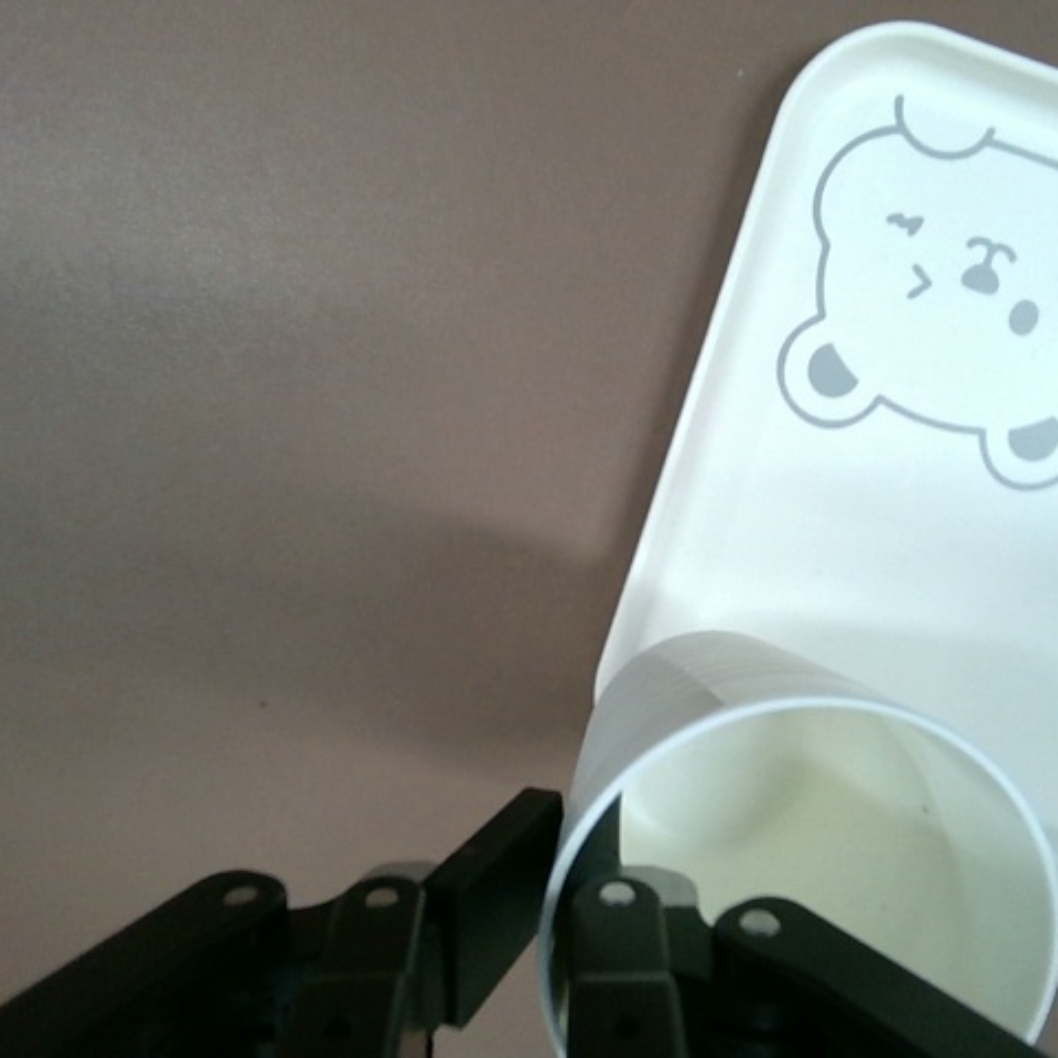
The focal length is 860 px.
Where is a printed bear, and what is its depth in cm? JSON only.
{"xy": [984, 292], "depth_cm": 23.8}
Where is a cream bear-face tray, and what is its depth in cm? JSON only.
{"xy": [988, 468], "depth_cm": 24.7}
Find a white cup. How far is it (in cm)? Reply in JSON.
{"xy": [763, 776], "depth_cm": 21.3}
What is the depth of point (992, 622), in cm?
25.4
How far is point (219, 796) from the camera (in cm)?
26.6
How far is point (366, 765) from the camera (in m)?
0.264
